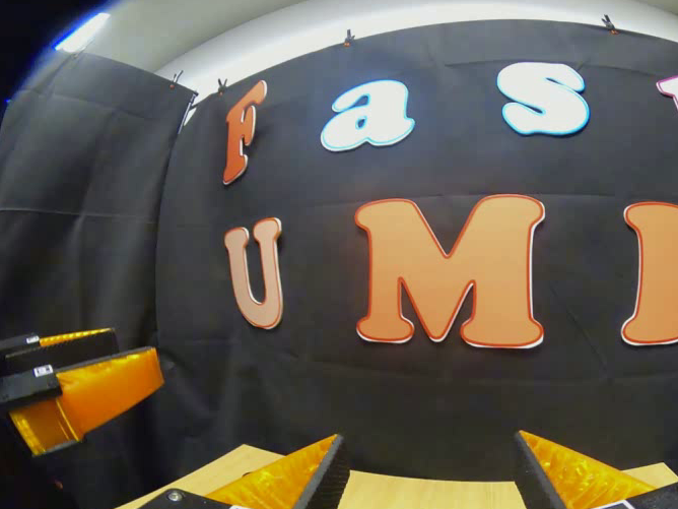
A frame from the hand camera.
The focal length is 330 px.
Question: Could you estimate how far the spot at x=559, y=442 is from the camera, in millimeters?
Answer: Roughly 438 millimeters.

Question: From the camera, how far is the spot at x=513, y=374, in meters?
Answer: Looks like 0.502 meters.

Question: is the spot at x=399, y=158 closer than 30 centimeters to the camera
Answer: No.

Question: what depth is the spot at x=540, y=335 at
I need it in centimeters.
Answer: I'd estimate 48.3 centimeters.

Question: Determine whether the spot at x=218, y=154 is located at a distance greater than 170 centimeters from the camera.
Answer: No.

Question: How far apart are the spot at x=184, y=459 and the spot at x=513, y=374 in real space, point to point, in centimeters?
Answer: I get 118.2 centimeters.

